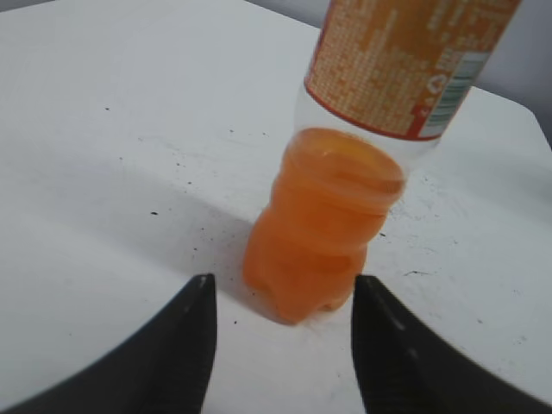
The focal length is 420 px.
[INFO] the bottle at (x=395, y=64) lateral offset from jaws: right by 4 cm
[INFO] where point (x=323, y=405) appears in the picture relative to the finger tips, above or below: below
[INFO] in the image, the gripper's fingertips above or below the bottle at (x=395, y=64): below
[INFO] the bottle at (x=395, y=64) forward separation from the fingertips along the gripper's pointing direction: 4 cm
